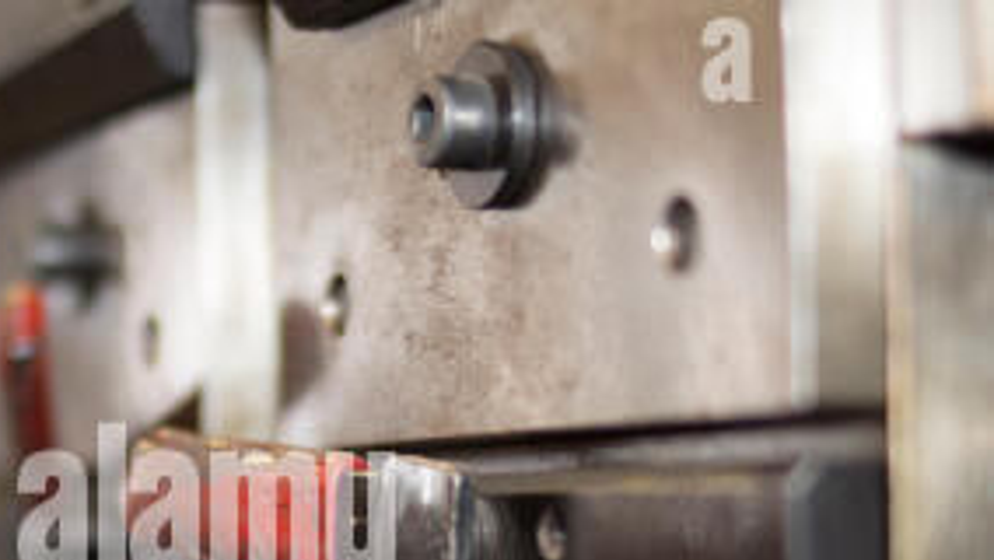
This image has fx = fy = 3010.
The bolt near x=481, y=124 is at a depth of fifty-four centimetres.
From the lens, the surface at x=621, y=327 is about fifty-three centimetres away.
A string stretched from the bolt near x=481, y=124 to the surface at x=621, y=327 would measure five centimetres.
